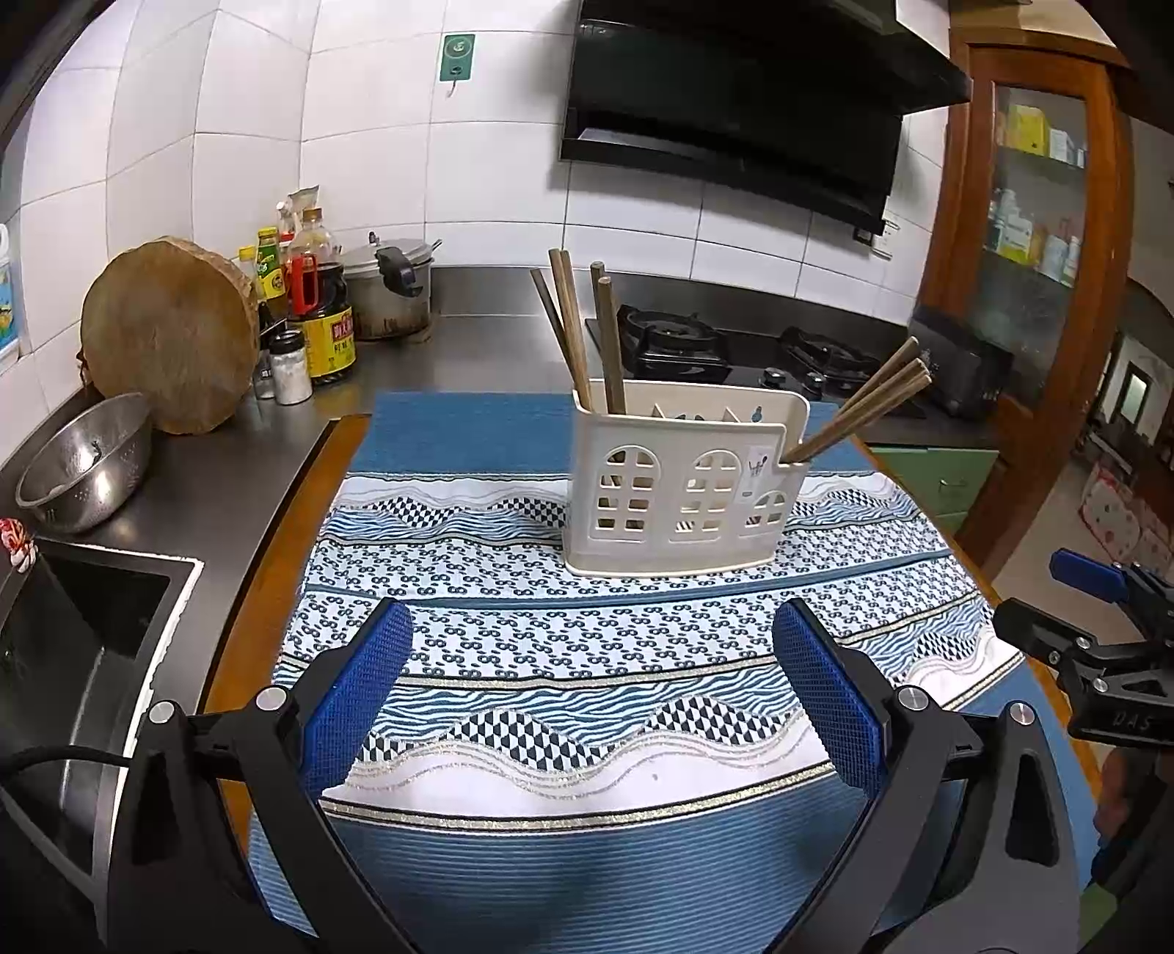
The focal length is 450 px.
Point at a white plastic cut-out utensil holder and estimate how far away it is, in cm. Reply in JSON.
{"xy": [679, 485], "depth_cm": 31.3}
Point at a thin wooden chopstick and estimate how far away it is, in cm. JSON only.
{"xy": [907, 352], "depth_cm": 25.8}
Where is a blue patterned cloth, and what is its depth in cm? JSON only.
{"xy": [588, 763], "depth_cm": 23.3}
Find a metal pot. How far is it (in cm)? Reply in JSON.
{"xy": [389, 276], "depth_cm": 67.9}
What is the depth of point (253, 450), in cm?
47.5
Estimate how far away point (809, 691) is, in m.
0.088
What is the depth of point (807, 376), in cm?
82.5
